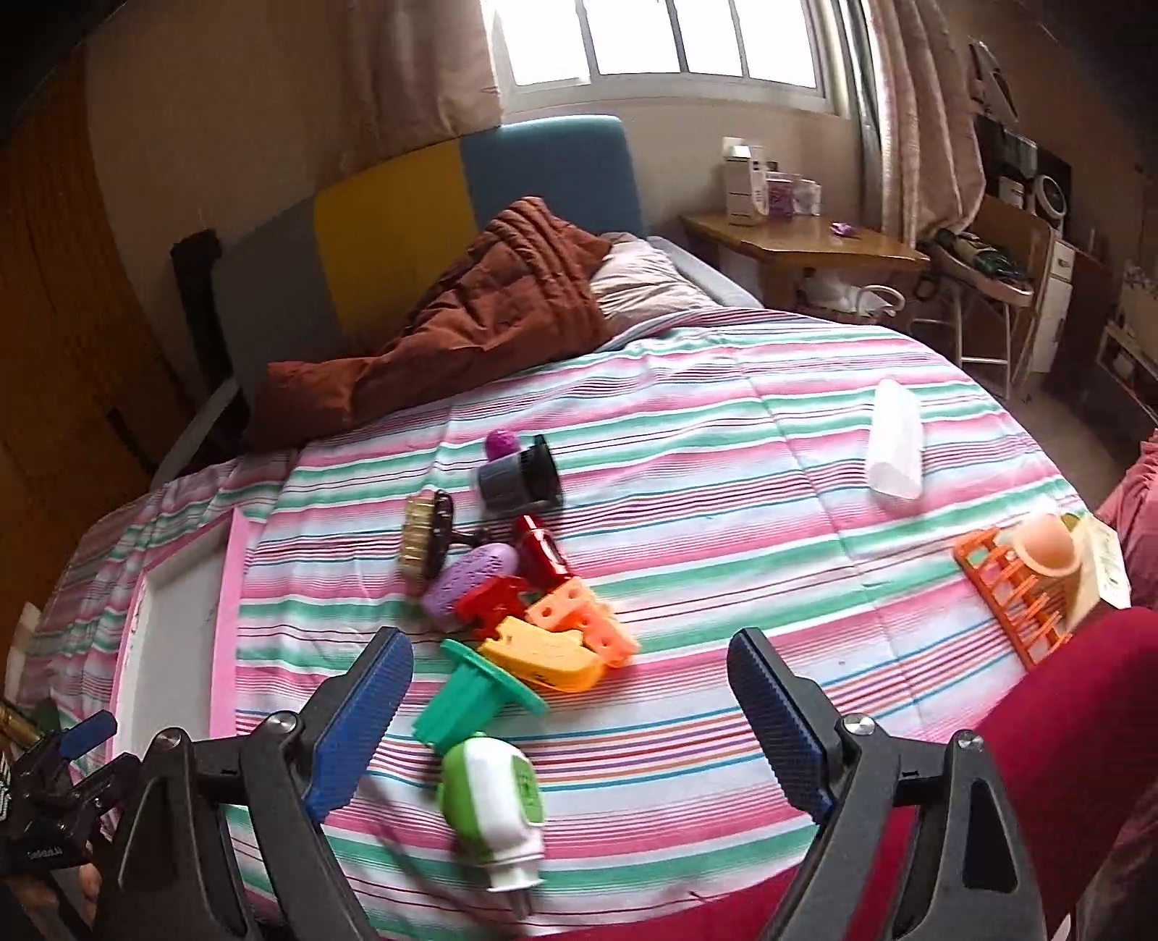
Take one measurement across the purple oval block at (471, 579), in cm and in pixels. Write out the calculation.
Real size ≈ 7.2 cm
Endpoints: (432, 618), (507, 544)
Size in the image = √((507 − 432)² + (618 − 544)²) = 105 px
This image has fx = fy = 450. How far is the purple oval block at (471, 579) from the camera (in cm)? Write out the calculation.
Distance from the camera = focal length × real size ÷ size in the image = 450 × 7.2 ÷ 105 = 30.9 cm
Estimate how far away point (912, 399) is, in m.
0.34
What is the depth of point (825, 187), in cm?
101.5
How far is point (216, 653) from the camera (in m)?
0.25
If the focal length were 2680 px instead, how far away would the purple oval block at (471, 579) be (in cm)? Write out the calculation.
Distance from the camera = focal length × real size ÷ size in the image = 2680 × 7.2 ÷ 105 = 183.8 cm
